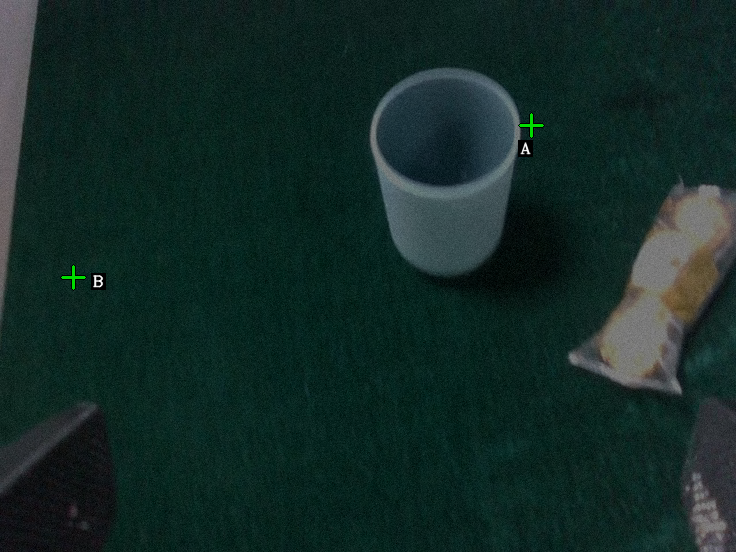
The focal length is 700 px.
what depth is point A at around 0.459 m
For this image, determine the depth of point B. around 0.444 m
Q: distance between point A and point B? around 0.309 m
